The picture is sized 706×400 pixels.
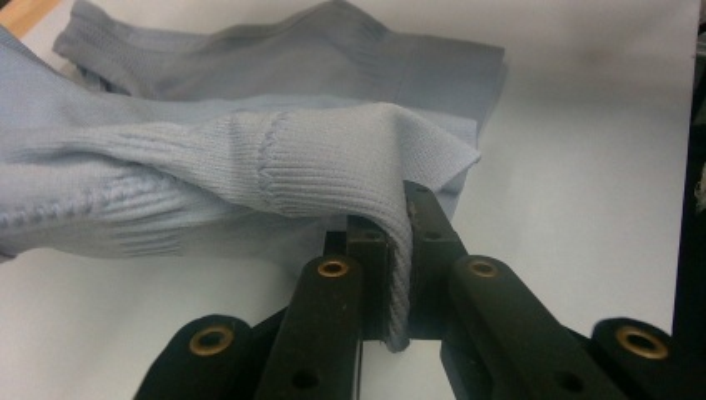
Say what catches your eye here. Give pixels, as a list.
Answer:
- garment (250, 159)

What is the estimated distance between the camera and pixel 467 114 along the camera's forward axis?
22.4 centimetres

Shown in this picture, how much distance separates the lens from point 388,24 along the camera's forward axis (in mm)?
273

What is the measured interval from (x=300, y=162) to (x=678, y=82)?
0.257m

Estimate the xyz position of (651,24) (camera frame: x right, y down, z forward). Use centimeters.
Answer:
(20.1, -11.8, 24.1)

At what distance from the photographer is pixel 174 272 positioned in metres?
0.210

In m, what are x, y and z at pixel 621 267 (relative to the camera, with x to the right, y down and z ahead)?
(0.136, 0.034, 0.181)

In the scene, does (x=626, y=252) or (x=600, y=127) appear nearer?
(x=626, y=252)

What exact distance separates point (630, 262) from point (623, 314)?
0.027 m

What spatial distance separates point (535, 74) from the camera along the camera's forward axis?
0.236 meters

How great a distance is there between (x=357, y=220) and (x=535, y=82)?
0.665 ft

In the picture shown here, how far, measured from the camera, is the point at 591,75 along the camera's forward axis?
0.755ft

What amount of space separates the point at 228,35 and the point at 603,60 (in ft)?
0.856

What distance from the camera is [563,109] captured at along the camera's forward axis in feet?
0.731

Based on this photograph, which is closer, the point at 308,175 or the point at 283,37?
the point at 308,175

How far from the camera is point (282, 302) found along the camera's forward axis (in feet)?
0.641

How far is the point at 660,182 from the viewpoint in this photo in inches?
7.74

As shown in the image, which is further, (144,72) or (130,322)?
(144,72)
